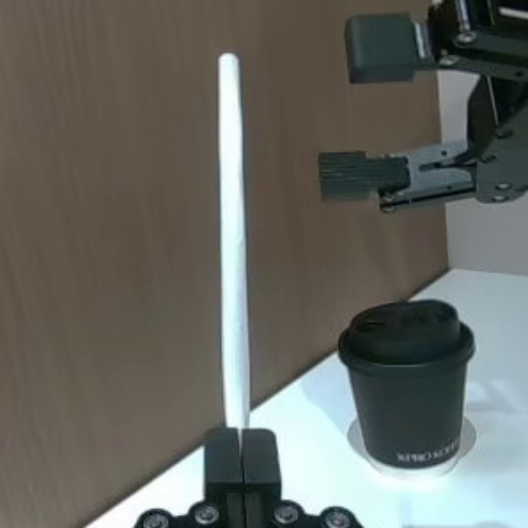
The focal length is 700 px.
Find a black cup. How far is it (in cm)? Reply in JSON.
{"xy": [408, 387], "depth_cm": 43.3}
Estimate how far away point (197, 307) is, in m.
0.547
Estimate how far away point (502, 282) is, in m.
0.813
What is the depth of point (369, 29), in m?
0.193
